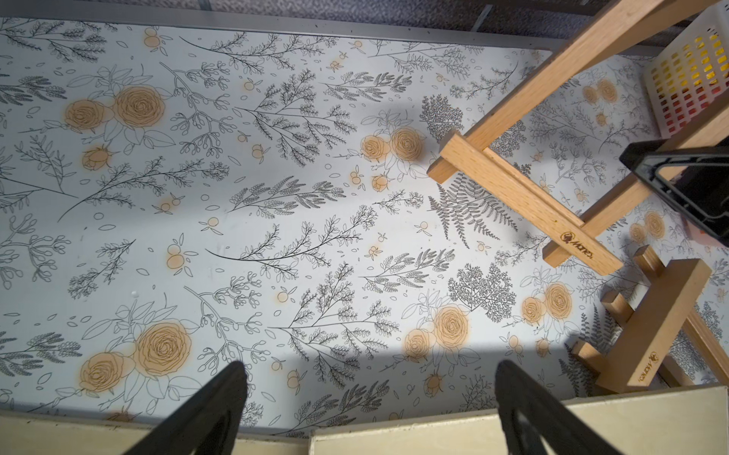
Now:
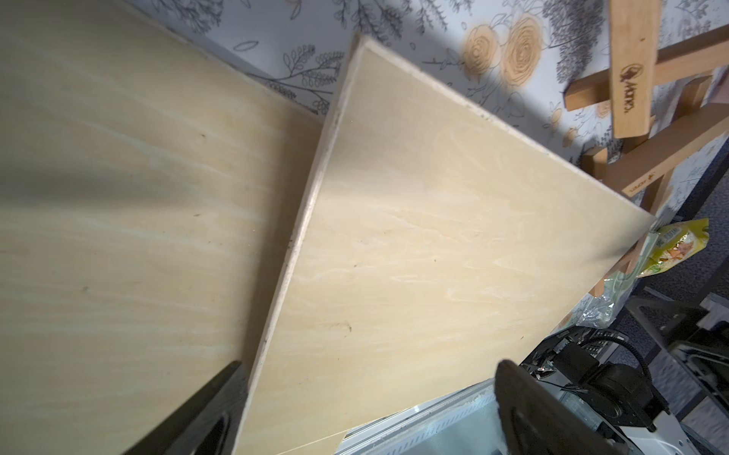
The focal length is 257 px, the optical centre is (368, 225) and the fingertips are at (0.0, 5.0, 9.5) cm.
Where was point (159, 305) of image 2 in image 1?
out of view
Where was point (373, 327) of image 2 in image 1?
out of view
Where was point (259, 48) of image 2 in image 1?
[282, 417]
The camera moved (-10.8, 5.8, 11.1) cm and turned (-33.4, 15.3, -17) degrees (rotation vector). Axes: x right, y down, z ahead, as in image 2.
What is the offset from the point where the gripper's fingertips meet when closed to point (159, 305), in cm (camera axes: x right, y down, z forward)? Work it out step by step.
In image 1: out of view, so can't triangulate
Estimated depth ≈ 13.9 cm
Right of the camera ≈ -11.4 cm
Down from the camera ≈ 4.1 cm
Offset = (right, down, depth) - fingertips = (-11.4, 4.1, 13.9) - (0.0, 5.0, 9.5) = (-11.4, -0.9, 4.4) cm
If I closed now, would that point be between the fingertips? no
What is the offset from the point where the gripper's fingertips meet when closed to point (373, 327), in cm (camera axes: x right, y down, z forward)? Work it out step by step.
In image 1: out of view, so can't triangulate
Estimated depth ≈ 18.1 cm
Right of the camera ≈ 0.4 cm
Down from the camera ≈ 6.7 cm
Offset = (right, down, depth) - fingertips = (0.4, 6.7, 18.1) - (0.0, 5.0, 9.5) = (0.4, 1.7, 8.6) cm
If I closed now, would that point be between the fingertips? no
